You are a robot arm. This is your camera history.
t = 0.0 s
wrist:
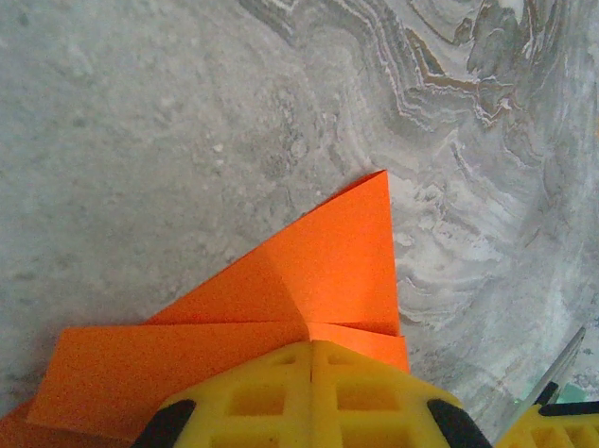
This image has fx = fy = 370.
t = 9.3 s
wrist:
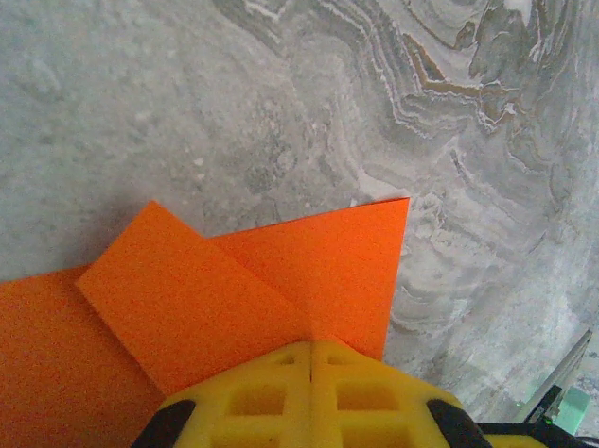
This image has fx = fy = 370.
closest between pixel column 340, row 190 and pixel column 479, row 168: Pixel column 340, row 190
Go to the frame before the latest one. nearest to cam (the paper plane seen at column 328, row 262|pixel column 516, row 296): The paper plane seen at column 328, row 262
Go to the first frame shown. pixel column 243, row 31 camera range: 58 mm
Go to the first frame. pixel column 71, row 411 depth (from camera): 55 mm
